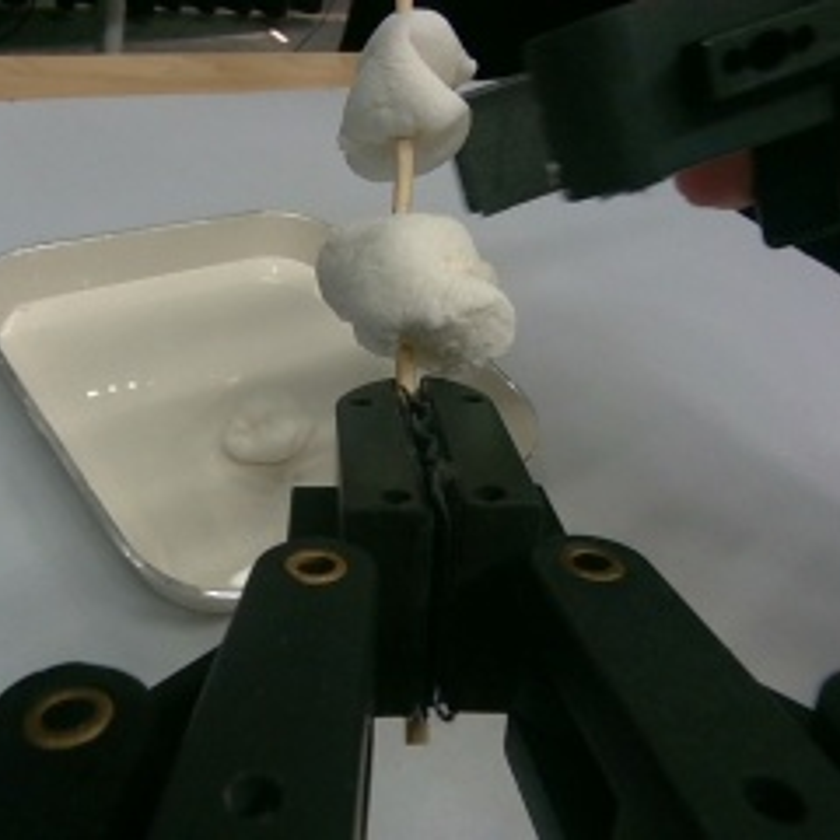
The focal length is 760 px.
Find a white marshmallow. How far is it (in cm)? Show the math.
Pixel: (404, 103)
Edge pixels: (352, 90), (463, 103)
Span in the image = √((463 - 352)² + (103 - 90)²) = 112 px
Real span ≈ 2.3 cm
Depth = focal length · real span / span in the image = 760 · 2.3 / 112 = 15.6 cm
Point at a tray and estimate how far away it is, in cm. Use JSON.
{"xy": [159, 323], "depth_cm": 27.0}
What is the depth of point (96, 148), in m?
0.349
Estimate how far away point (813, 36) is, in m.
0.106
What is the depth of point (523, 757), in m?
0.074
